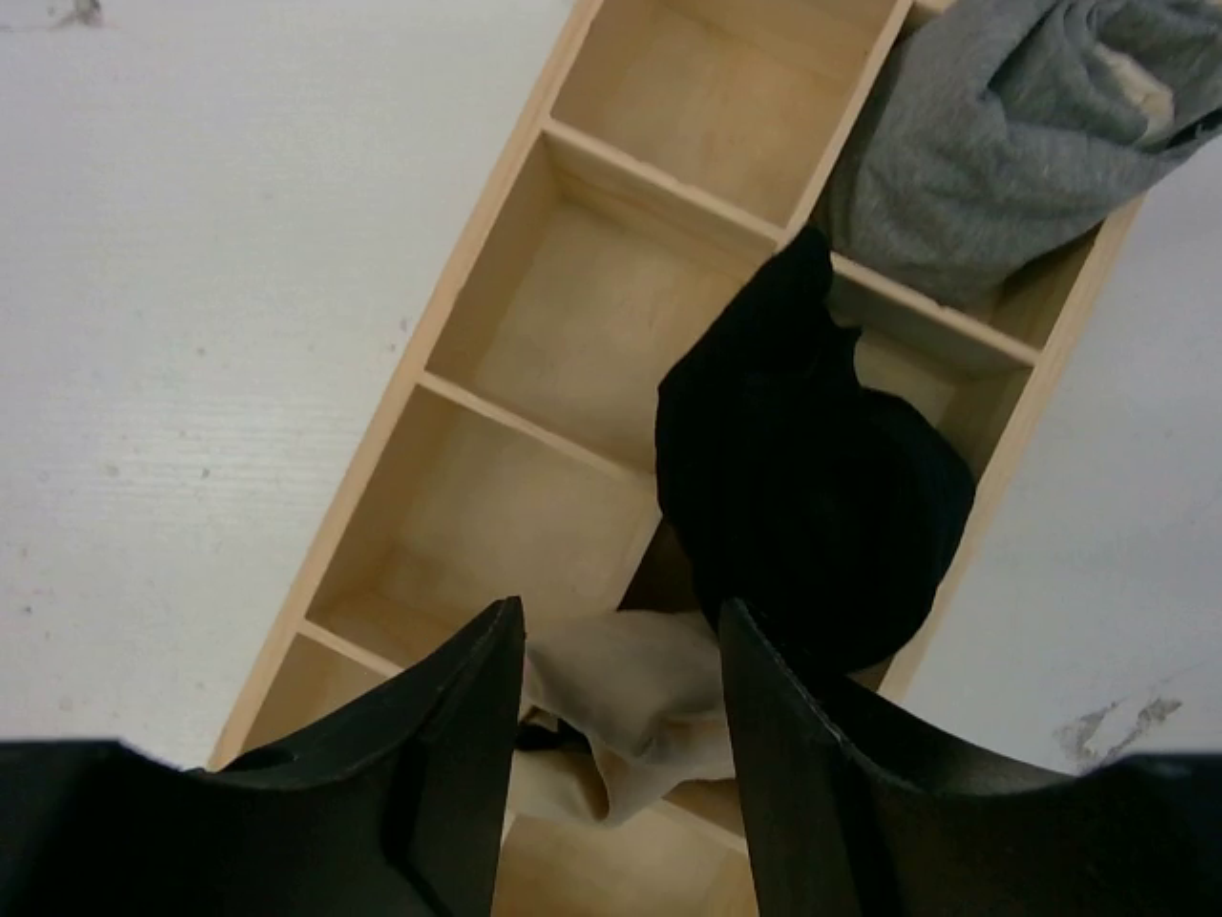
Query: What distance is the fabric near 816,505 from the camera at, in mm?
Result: 159
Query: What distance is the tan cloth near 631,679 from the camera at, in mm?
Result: 148
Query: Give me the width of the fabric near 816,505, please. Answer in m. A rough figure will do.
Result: 0.06
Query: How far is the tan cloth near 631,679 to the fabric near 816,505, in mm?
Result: 53
